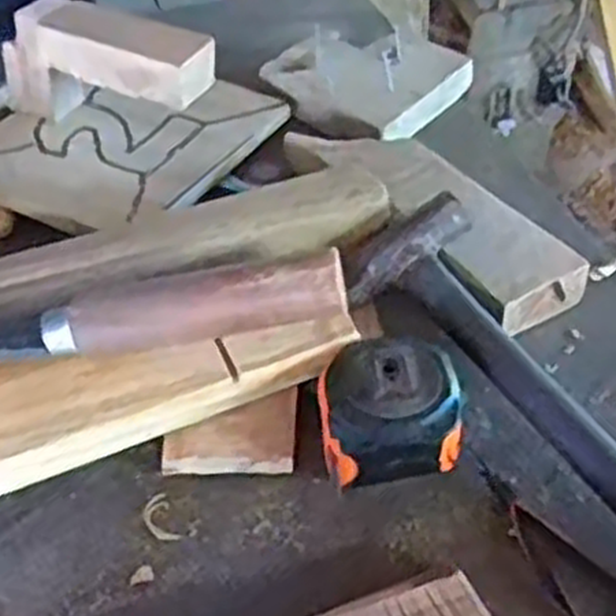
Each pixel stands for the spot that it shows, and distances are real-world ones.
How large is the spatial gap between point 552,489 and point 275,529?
0.407 feet

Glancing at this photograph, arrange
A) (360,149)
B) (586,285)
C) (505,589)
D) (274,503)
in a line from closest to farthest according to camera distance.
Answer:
1. (505,589)
2. (274,503)
3. (586,285)
4. (360,149)

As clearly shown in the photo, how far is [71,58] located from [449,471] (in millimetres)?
322

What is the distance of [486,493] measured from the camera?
1.326ft

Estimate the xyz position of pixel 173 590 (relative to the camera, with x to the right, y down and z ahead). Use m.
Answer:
(-0.056, 0.118, 0.384)

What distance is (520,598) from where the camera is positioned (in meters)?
0.369

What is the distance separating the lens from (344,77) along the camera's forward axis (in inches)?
24.71

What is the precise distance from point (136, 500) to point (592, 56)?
1567 mm

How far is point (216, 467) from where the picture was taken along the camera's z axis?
419 millimetres

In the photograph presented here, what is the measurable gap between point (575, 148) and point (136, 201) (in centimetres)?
145.5

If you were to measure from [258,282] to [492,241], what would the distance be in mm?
162

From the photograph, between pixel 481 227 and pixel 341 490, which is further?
pixel 481 227

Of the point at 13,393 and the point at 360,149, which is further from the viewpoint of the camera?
the point at 360,149

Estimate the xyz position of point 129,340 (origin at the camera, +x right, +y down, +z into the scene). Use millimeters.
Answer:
(-77, 14, 396)

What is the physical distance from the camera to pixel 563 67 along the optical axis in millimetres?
1559

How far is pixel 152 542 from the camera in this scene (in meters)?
0.401

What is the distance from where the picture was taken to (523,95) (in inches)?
60.03

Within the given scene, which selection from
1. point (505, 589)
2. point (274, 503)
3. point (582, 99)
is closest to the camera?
point (505, 589)

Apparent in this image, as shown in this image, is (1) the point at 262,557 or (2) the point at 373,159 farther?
(2) the point at 373,159

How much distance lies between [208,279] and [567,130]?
158.0 cm

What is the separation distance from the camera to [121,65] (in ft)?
1.728

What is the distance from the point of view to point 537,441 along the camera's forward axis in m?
0.428

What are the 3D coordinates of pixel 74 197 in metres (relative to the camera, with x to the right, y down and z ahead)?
(-0.134, -0.063, 0.531)
